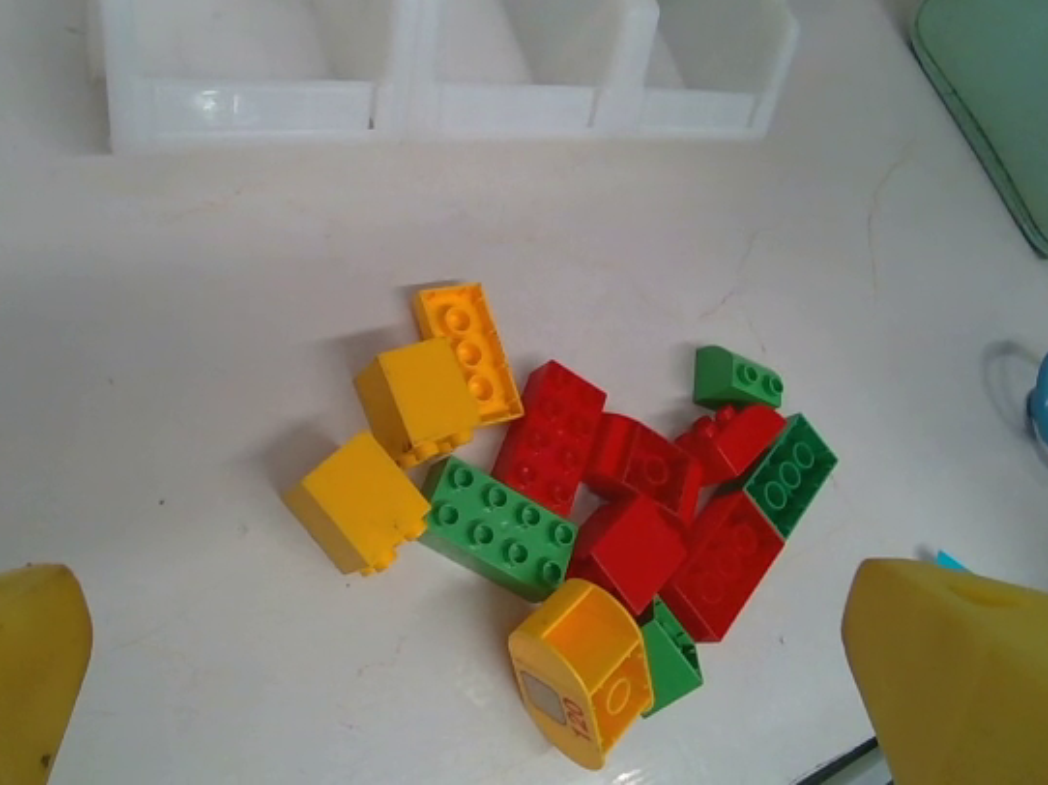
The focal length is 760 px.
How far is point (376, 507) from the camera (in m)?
0.267
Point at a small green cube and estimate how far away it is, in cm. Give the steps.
Location: (727, 377)
Endpoints: (695, 377), (780, 377)
Size in pixels = 780 - 695 = 85 px
True size ~ 4.1 cm
Distance from the camera = focal length * true size / size in pixels = 760 * 4.1 / 85 = 36.7 cm
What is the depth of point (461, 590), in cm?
30.0
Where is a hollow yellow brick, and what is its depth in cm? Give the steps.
Location: (422, 412)
Endpoints: (398, 351), (439, 455)
Size in pixels = sqrt((439 - 398)**2 + (455 - 351)**2) = 112 px
True size ~ 4.3 cm
Distance from the camera = focal length * true size / size in pixels = 760 * 4.3 / 112 = 29.2 cm
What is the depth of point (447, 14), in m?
0.418
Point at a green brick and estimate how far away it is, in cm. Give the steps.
Location: (495, 532)
Endpoints: (471, 570), (515, 492)
Size in pixels = sqrt((515 - 471)**2 + (570 - 492)**2) = 90 px
True size ~ 3.4 cm
Distance from the camera = focal length * true size / size in pixels = 760 * 3.4 / 90 = 28.7 cm
